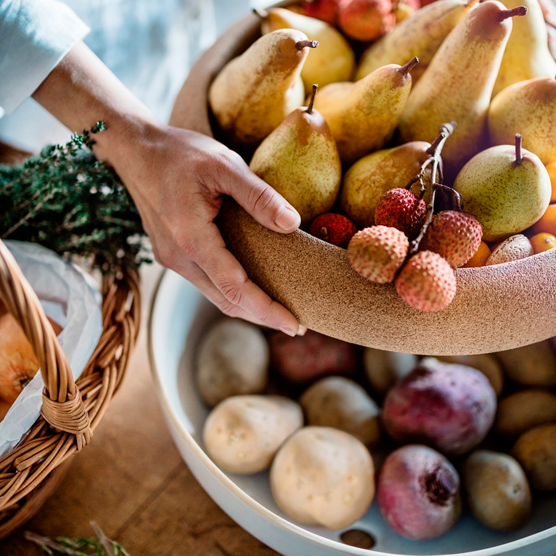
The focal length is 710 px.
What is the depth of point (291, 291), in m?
0.436
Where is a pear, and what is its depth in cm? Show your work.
Position in the image: (301, 162)
Endpoints: (292, 112), (311, 220)
Size in pixels = sqrt((311 - 292)^2 + (220 - 112)^2) = 110 px
Physical size ≈ 6.9 cm
Depth = focal length * physical size / size in pixels = 710 * 6.9 / 110 = 44.5 cm
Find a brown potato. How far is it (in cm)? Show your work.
Position in the image: (496, 490)
Endpoints: (476, 450), (516, 528)
Size in pixels = sqrt((516 - 476)^2 + (528 - 450)^2) = 88 px
Physical size ≈ 6.3 cm
Depth = focal length * physical size / size in pixels = 710 * 6.3 / 88 = 50.8 cm
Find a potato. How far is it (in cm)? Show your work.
Position in the image: (322, 477)
Endpoints: (277, 454), (370, 502)
Size in pixels = sqrt((370 - 277)^2 + (502 - 454)^2) = 105 px
Physical size ≈ 7.5 cm
Depth = focal length * physical size / size in pixels = 710 * 7.5 / 105 = 50.7 cm
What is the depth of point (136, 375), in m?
0.638
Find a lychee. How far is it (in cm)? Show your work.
Position in the image: (378, 253)
Endpoints: (351, 264), (408, 240)
Size in pixels = sqrt((408 - 351)^2 + (264 - 240)^2) = 62 px
Physical size ≈ 3.4 cm
Depth = focal length * physical size / size in pixels = 710 * 3.4 / 62 = 38.9 cm
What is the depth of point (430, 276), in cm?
38.4
